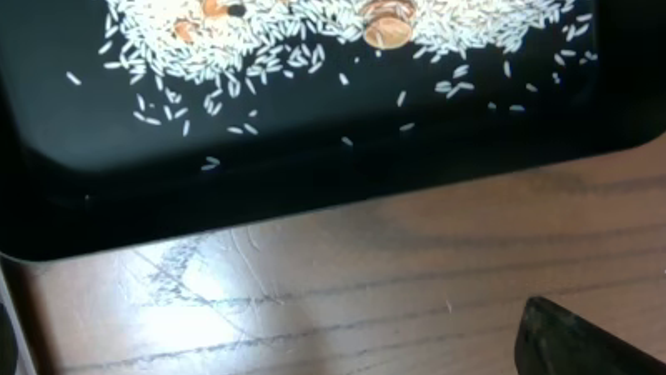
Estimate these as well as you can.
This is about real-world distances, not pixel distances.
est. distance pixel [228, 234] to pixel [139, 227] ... 4.9cm
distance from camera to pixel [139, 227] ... 20.8cm
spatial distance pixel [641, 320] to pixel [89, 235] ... 27.0cm
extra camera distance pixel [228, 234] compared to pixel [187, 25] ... 3.8cm
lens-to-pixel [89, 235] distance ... 20.5cm
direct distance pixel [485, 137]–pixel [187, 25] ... 13.4cm
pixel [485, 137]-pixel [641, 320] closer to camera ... Pixel [485, 137]
